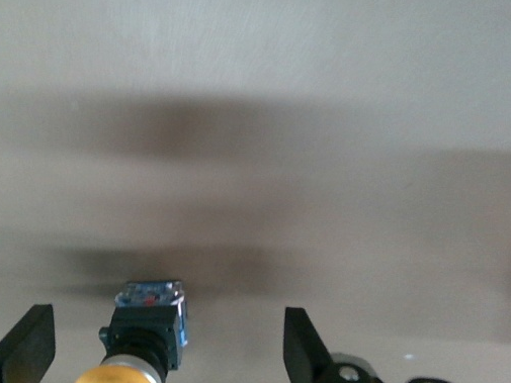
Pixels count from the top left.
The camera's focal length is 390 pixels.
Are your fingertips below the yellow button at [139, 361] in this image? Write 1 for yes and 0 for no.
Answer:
0
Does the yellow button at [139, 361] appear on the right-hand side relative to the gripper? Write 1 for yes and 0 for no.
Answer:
0
